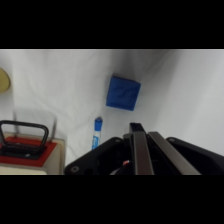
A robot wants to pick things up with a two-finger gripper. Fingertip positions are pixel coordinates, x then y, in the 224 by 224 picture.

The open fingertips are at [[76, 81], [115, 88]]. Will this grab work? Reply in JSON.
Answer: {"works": false, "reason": "finger_hits_object"}

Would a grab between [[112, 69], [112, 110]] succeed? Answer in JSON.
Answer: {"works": true}

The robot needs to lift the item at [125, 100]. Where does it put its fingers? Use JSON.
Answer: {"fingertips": [[103, 88], [139, 96]]}

